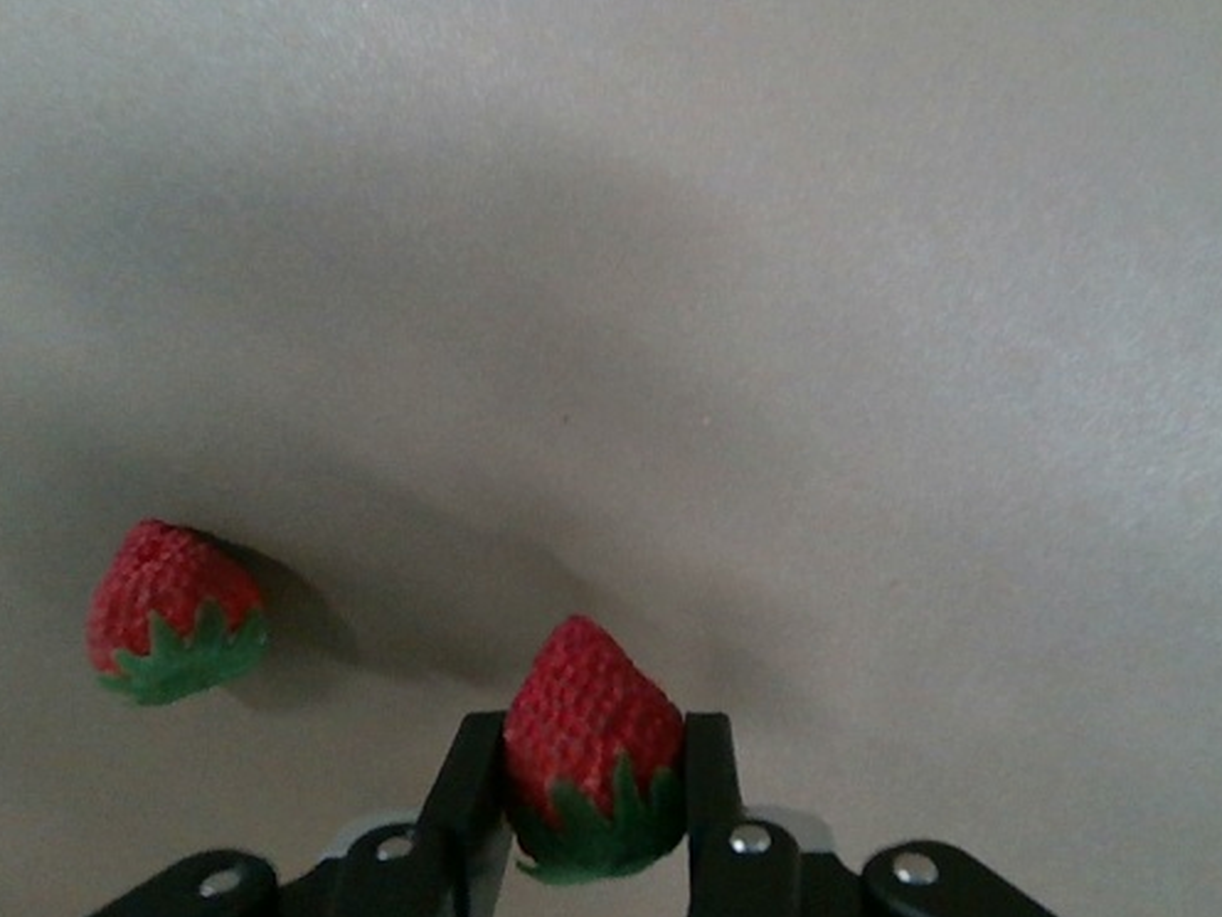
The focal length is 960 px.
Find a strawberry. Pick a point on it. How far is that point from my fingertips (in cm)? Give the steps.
Where the fingertips would meet: at (596, 762), depth ~ 16.4 cm
Strawberry: at (173, 615), depth ~ 17.2 cm
Forward = object depth - fingertip depth = 17.2 - 16.4 = 0.8 cm
Right of the fingertips ~ -7.7 cm
Down from the fingertips ~ -2.4 cm
Distance = sqrt(forward**2 + right**2 + down**2) = sqrt(0.8**2 + (-7.7)**2 + (-2.4)**2) = 8.1 cm
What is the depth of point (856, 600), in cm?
18.9
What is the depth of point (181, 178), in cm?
18.7
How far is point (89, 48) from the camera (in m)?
0.185
